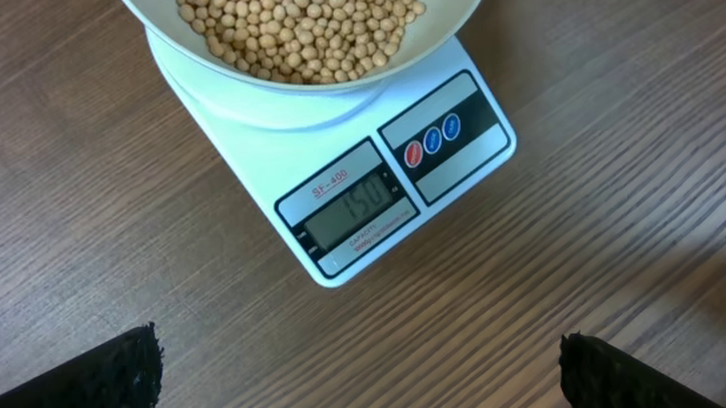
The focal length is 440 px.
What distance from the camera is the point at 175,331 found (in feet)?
0.837

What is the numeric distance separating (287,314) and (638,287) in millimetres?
238

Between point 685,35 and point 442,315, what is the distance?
0.866ft

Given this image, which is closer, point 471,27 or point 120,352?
point 120,352

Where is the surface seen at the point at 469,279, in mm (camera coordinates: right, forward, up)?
(68, 278, -49)

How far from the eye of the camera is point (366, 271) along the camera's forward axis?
270 millimetres

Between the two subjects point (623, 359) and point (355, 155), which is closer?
point (623, 359)

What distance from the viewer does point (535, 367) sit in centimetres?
28.3

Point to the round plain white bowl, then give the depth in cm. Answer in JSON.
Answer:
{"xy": [463, 2], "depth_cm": 19.2}

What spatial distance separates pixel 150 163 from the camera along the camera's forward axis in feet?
0.838

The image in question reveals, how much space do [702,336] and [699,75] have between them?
0.186 m

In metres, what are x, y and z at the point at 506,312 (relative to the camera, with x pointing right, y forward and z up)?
(0.094, 0.281, -0.071)

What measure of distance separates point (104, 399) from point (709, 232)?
368mm

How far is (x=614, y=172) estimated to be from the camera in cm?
29.2

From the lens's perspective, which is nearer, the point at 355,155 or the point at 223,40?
the point at 223,40

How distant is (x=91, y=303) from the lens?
0.820 ft

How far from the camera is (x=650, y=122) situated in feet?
0.972

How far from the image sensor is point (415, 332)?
273mm
